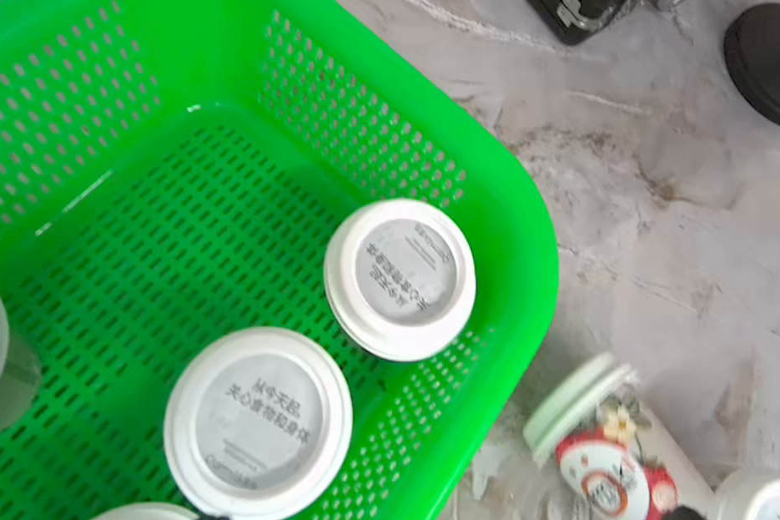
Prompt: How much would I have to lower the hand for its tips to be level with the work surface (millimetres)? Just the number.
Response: 223

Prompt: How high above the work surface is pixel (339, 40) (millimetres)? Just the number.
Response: 94

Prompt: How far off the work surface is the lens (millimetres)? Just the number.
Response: 327

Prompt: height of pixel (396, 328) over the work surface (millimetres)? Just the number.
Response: 86

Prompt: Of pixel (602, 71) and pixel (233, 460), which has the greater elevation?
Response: pixel (233, 460)

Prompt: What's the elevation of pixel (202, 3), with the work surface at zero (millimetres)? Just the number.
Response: 74

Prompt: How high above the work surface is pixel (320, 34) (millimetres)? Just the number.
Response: 91

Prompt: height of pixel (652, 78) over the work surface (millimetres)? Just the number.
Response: 0

